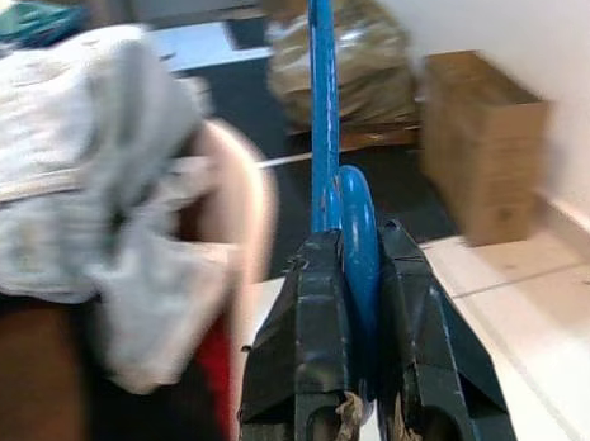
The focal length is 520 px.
Check: the spot at pixel 24,189 nearer than 0.61 m to camera? (Y/N)
Answer: Y
Compare the depth of the spot at pixel 126,183 and the spot at pixel 457,336. Which is farther?
Answer: spot at pixel 126,183
I'd like to know the distance between the spot at pixel 457,336 and the spot at pixel 24,189. (Unit: m) Just the number.
Answer: 0.25
Find the distance between the spot at pixel 151,65 and the camera. (Unit: m) Just the number.
Answer: 0.32
depth check: the spot at pixel 123,197 beyond the spot at pixel 255,354? (Y/N)
Answer: Y
Please tell me the depth of the spot at pixel 457,360 as seen from the camera. (Unit: m) Just the number.
Answer: 0.07
